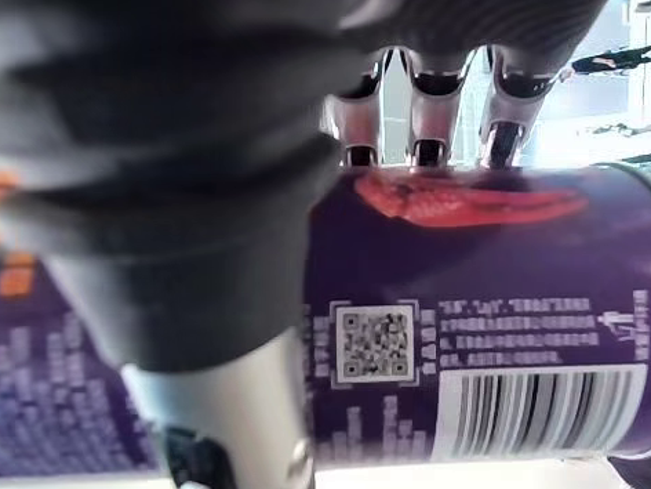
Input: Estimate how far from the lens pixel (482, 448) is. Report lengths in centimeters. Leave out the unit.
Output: 9.4
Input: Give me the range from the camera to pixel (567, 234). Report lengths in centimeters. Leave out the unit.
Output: 9.5
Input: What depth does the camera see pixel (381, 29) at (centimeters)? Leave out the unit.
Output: 6.4
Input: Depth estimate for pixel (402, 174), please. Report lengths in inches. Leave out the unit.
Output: 4.2
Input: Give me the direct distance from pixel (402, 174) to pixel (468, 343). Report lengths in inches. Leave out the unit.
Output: 1.8
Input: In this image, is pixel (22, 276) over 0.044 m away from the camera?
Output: Yes.
